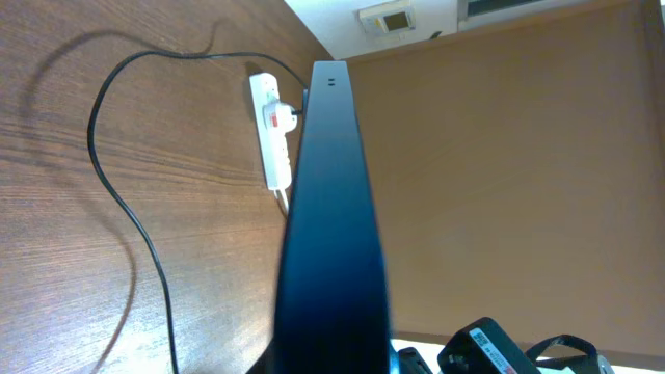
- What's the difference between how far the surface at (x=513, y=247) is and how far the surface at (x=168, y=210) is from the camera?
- ~43.3 cm
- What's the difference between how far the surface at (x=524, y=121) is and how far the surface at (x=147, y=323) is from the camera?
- ~47.5 cm
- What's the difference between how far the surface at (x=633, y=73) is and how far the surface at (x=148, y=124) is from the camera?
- ~37.5 cm
